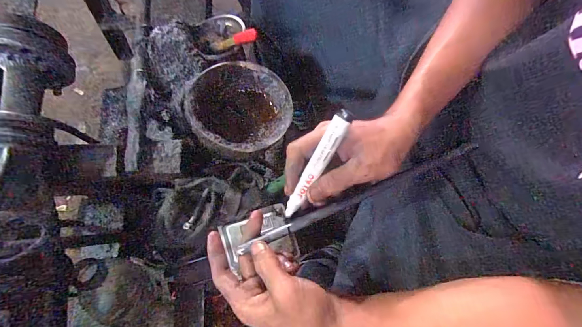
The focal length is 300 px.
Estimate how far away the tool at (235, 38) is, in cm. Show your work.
Edges: (213, 45), (257, 33)
Physical size across the line of sight ~ 5.2 cm
Apparent size = sqrt((257 - 213)**2 + (45 - 33)**2) = 46 px
Depth = focal length * physical size / apparent size = 300 * 5.2 / 46 = 33.9 cm
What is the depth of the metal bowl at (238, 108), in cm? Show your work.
Edges: (184, 108), (293, 108)
Physical size across the line of sight ~ 13.7 cm
Apparent size = 293 - 184 = 109 px
Depth = focal length * physical size / apparent size = 300 * 13.7 / 109 = 37.7 cm
